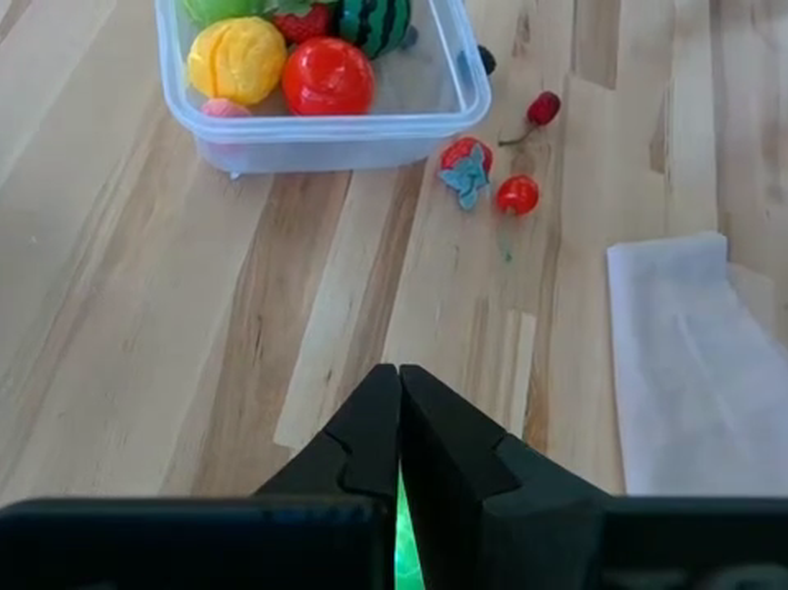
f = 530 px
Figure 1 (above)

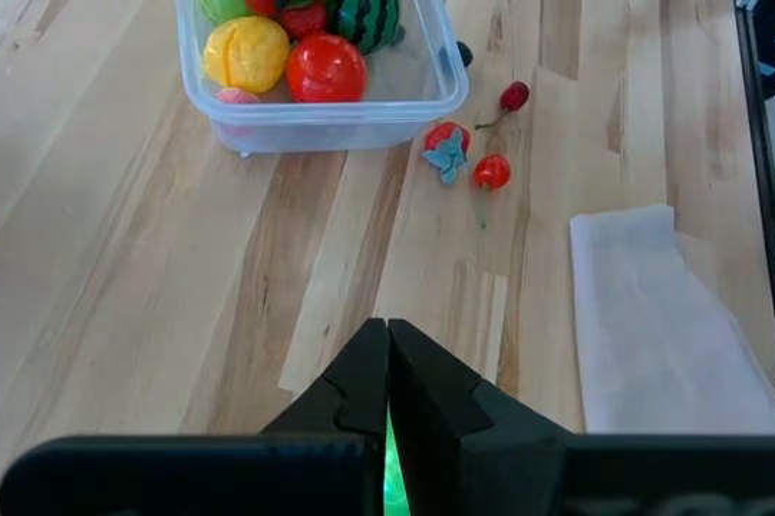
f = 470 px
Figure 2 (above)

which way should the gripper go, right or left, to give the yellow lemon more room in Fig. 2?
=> right
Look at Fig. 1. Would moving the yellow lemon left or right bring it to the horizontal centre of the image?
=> right
